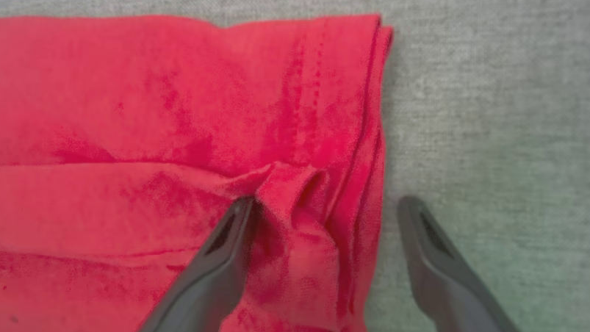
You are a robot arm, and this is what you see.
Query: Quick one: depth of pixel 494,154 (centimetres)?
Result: Approximately 8.9 centimetres
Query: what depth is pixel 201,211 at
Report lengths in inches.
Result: Approximately 4.2 inches
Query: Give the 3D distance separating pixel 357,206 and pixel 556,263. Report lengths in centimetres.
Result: Approximately 5.3 centimetres
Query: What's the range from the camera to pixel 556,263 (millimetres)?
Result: Approximately 85 millimetres
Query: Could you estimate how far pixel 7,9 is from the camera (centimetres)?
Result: Approximately 13.9 centimetres
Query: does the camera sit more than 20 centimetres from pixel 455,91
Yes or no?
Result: No
